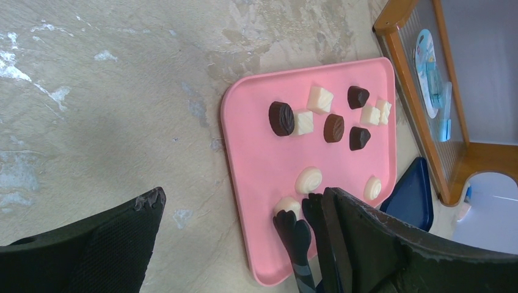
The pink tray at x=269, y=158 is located 0.12 m from the end effector's fingertips.
